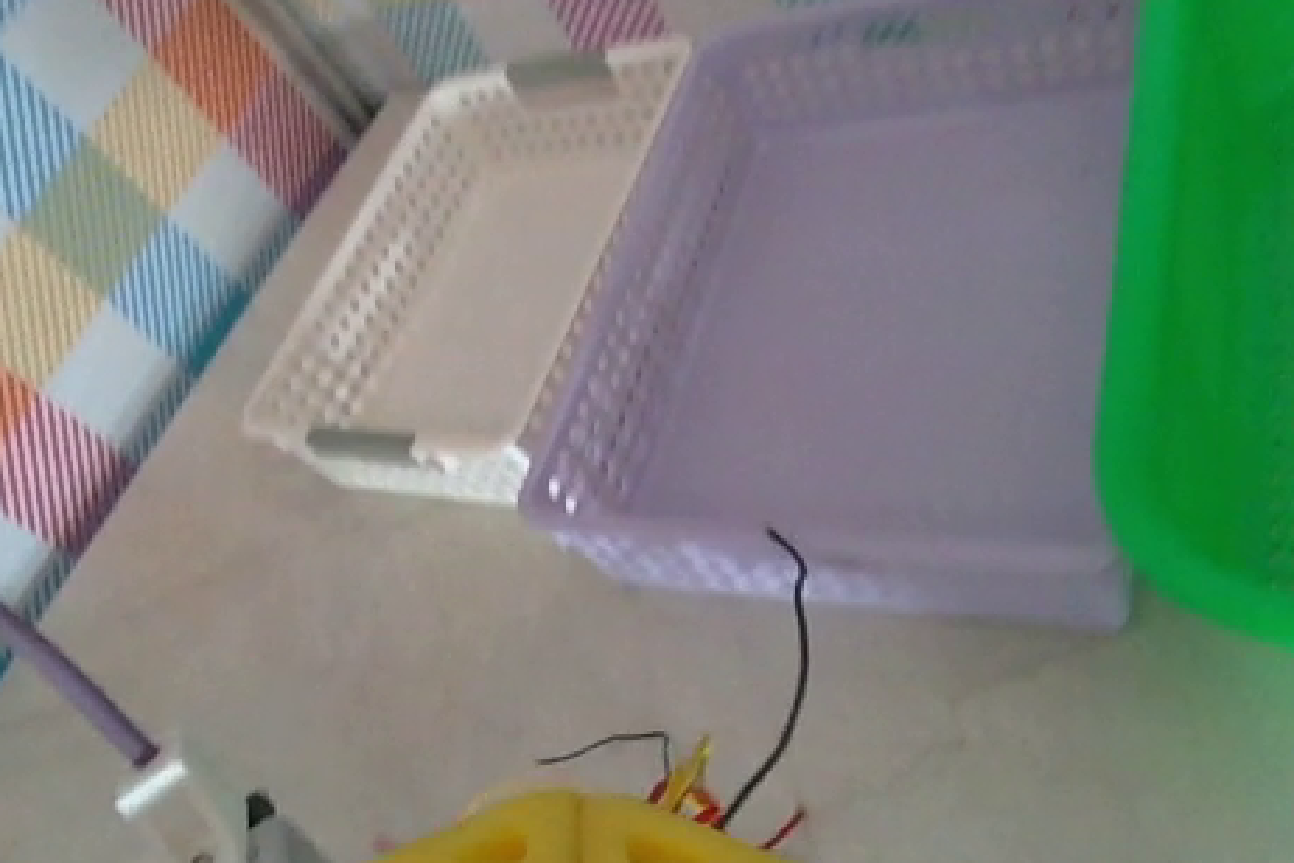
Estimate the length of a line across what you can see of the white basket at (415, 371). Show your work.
Physical size ~ 29.5 cm
Edges: (368, 487), (532, 63)
Size in the image = sqrt((532 - 368)**2 + (487 - 63)**2) = 455 px
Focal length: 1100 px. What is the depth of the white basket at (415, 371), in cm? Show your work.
Depth = focal length * physical size / size in the image = 1100 * 29.5 / 455 = 71.3 cm
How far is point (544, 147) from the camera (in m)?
0.762
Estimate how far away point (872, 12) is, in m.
0.589
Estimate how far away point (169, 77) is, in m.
0.866
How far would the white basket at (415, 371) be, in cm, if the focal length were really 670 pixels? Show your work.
Depth = focal length * physical size / size in the image = 670 * 29.5 / 455 = 43.4 cm
